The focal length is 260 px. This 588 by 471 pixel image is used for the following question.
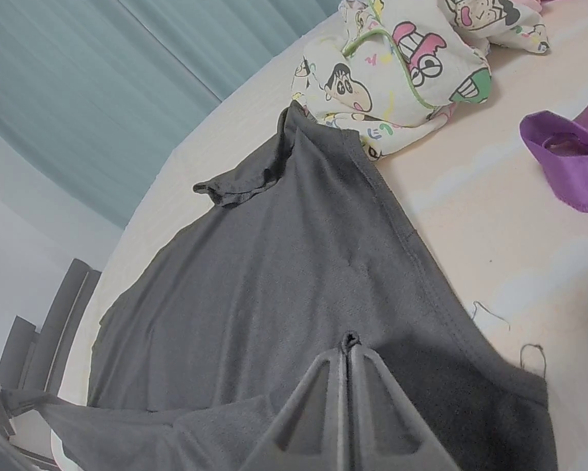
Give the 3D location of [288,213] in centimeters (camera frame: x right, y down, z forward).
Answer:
(-0.5, -1.9, 22.7)

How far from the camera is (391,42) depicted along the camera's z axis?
13.9cm

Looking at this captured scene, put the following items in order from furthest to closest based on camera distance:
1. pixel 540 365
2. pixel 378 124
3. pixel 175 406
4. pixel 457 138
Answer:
1. pixel 175 406
2. pixel 378 124
3. pixel 457 138
4. pixel 540 365

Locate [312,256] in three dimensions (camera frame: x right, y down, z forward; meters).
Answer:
(0.012, 0.014, 0.180)

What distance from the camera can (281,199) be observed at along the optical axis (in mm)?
250

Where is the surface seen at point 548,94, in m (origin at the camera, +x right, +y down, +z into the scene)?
(0.164, -0.092, 0.109)

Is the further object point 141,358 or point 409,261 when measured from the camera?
point 141,358

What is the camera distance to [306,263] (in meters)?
0.180

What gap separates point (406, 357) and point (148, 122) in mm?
2083

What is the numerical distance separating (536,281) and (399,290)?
0.211ft

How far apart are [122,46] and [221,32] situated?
658 mm

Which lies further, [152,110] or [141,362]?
[152,110]

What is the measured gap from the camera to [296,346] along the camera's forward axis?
0.492 feet

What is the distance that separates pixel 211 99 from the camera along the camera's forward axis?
1.548m

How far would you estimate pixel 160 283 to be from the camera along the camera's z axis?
1.175 ft

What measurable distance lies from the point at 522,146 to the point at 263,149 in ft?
0.905

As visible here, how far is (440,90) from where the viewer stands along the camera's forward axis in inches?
5.29

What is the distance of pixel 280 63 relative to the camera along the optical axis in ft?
2.670

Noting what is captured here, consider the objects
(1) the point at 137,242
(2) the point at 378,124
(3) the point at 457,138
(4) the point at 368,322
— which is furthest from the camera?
(1) the point at 137,242

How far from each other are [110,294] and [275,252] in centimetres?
63.4

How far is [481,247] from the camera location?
0.108m

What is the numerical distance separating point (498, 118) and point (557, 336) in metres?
0.139

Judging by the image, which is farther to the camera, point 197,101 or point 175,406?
point 197,101
